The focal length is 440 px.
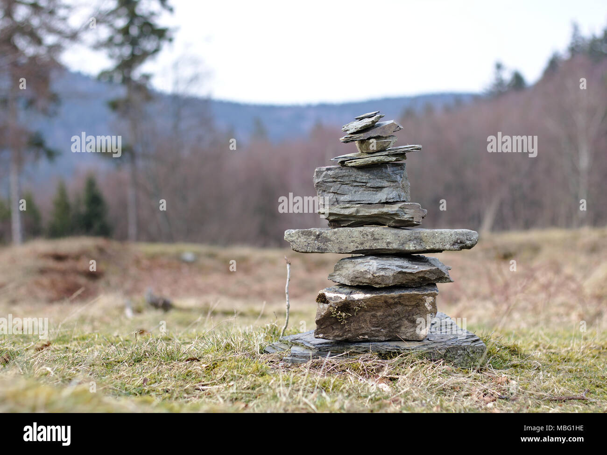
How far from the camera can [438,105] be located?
50.9 metres

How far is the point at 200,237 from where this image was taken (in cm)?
2803

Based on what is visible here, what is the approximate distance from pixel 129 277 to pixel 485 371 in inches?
560

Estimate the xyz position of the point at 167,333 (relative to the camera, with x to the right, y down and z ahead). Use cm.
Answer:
(-168, 131, 544)

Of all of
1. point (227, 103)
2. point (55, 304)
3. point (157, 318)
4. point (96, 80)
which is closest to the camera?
point (157, 318)

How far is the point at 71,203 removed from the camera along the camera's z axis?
81.4 ft

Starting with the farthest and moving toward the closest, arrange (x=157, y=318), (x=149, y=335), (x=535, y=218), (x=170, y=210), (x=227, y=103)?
1. (x=227, y=103)
2. (x=535, y=218)
3. (x=170, y=210)
4. (x=157, y=318)
5. (x=149, y=335)

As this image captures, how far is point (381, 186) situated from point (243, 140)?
164ft

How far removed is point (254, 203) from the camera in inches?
1363

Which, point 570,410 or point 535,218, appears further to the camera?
point 535,218

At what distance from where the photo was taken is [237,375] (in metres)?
3.63

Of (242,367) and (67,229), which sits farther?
(67,229)

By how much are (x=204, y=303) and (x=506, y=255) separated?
44.9 ft

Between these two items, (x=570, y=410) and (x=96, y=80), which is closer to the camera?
(x=570, y=410)

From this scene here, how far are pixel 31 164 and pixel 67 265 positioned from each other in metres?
6.72

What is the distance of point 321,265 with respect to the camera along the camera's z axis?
1900 centimetres

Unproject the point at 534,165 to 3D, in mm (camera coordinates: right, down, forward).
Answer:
(16383, -4373, 31219)

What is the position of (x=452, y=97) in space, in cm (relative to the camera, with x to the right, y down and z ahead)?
(2099, -1832, 6209)

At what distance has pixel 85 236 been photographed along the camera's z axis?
20.9 meters

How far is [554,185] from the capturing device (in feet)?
96.8

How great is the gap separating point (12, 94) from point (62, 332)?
15367 mm

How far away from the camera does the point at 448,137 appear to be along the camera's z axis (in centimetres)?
3534

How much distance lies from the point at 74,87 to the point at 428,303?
680 inches
